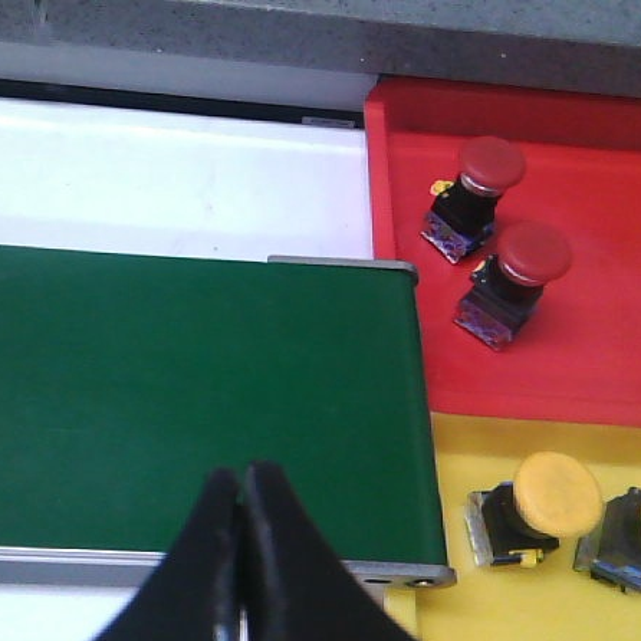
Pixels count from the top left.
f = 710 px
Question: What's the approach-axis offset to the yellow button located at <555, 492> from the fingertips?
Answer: 16.1 centimetres.

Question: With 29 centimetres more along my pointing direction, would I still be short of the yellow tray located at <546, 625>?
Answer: No.

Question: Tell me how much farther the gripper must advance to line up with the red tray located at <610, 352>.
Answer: 29.6 centimetres.

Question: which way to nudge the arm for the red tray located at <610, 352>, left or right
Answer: Right.

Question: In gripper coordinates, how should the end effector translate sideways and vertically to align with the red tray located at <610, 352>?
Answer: Right: 21.5 centimetres and down: 9.2 centimetres.

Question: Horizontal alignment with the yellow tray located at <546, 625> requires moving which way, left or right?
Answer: Right.

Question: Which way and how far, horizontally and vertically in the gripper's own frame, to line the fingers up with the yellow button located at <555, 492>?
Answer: Right: 12.9 centimetres and down: 10.0 centimetres.

